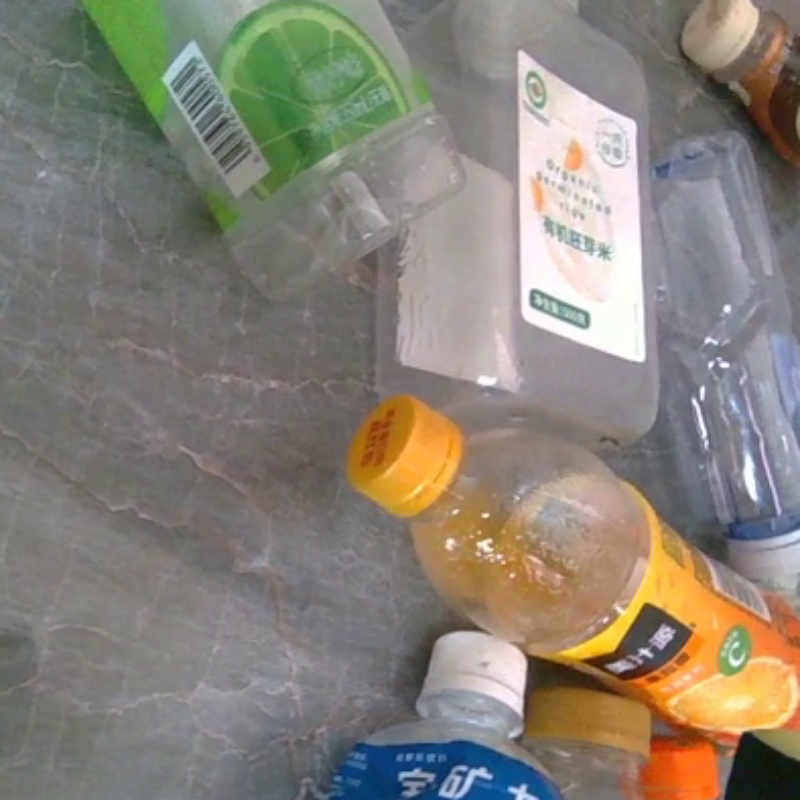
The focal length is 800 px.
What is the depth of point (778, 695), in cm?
27.1
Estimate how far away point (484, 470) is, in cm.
22.2
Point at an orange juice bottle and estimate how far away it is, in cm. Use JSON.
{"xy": [539, 543], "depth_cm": 22.1}
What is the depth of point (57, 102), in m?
0.208
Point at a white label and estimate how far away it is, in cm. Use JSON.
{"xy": [579, 153], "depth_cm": 25.4}
